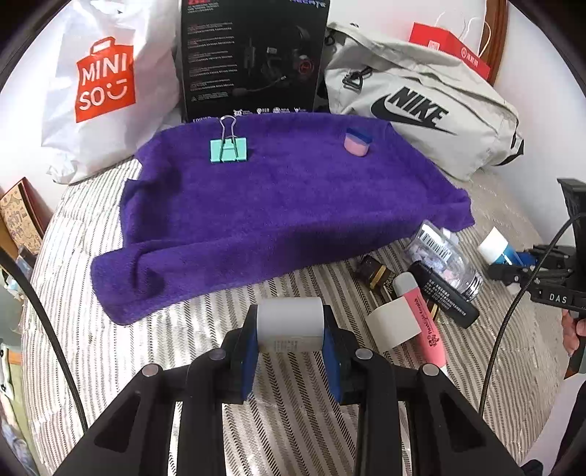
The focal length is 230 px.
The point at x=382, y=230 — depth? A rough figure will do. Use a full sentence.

The estimated depth of the point at x=382, y=230 from the camera is 16 centimeters.

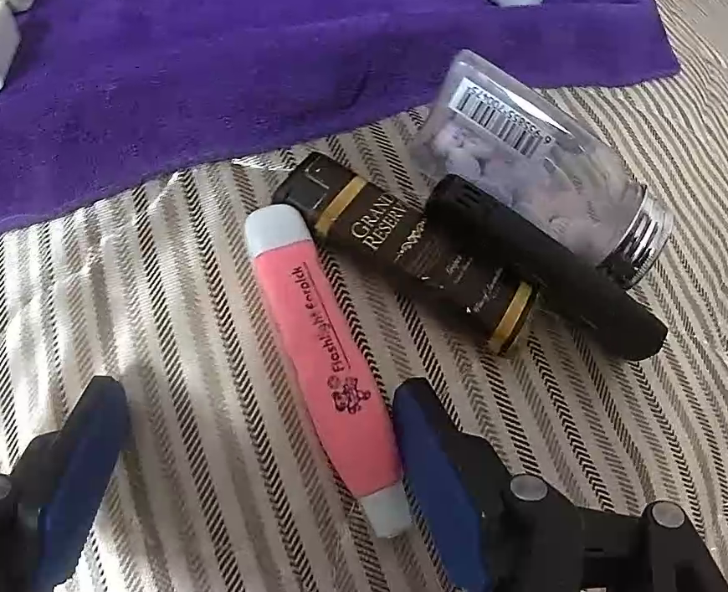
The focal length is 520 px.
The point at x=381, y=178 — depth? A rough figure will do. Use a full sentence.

The estimated depth of the point at x=381, y=178 from the camera is 15 centimeters.

